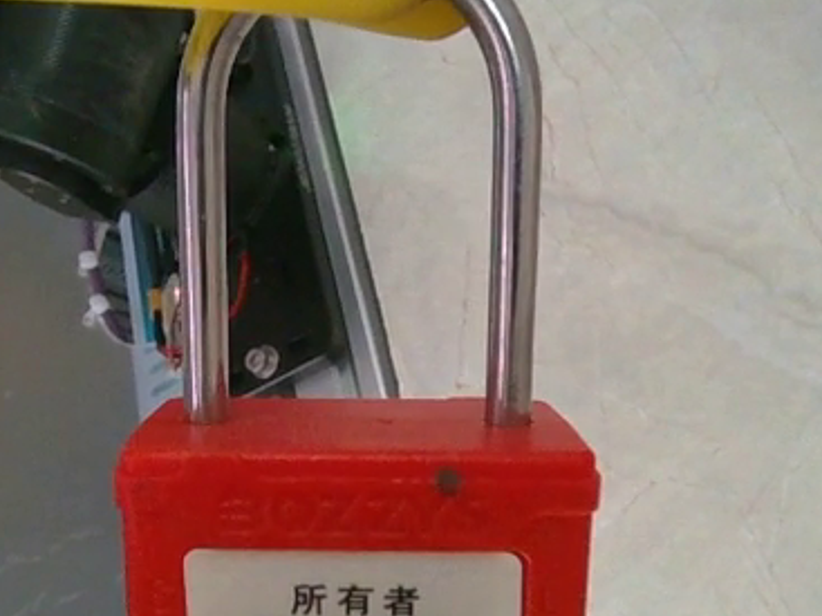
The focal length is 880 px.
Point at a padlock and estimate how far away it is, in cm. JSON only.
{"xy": [357, 572], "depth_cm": 7.2}
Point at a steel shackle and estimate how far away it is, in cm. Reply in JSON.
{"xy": [496, 23], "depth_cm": 6.9}
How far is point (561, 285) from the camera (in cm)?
29.9
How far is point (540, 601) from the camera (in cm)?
7.2
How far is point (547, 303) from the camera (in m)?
0.300
